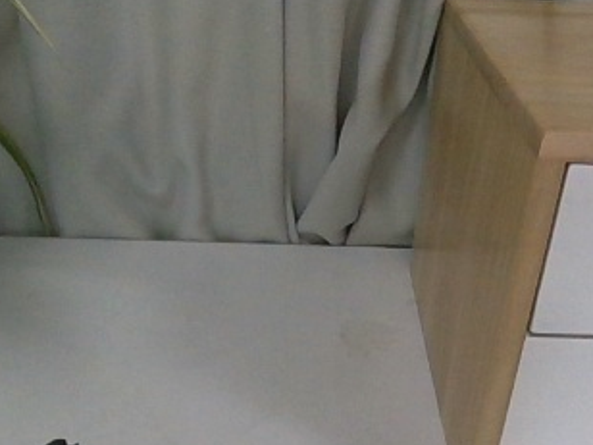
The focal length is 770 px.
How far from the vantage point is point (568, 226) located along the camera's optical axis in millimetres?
305

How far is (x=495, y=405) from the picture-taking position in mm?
351

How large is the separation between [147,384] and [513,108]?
281 millimetres

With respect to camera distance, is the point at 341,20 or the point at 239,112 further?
the point at 239,112

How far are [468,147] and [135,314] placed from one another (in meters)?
0.27

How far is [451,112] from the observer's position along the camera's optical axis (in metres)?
0.48

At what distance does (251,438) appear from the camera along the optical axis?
436mm

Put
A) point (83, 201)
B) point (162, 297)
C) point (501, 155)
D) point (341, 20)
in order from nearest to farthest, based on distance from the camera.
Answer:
point (501, 155), point (341, 20), point (162, 297), point (83, 201)

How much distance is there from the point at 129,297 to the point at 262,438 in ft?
0.60

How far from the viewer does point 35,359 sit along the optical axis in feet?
1.64

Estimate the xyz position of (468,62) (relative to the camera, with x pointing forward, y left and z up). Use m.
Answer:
(0.437, -0.096, 0.087)

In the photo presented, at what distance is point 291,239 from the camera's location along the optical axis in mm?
651

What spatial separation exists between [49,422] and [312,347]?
178mm

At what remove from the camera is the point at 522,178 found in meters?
0.31

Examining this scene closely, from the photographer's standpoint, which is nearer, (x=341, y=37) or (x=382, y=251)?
(x=341, y=37)

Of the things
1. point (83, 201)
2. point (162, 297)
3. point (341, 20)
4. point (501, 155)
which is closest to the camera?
point (501, 155)

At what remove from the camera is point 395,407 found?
46.5 centimetres

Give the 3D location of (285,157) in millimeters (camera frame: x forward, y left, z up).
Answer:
(601, 8, 49)

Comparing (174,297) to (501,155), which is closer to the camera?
(501,155)

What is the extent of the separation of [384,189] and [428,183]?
67 mm

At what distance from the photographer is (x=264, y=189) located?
619 millimetres

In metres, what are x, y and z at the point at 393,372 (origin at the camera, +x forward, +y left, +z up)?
(0.498, -0.064, -0.099)

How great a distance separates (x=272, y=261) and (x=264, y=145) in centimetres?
9.6
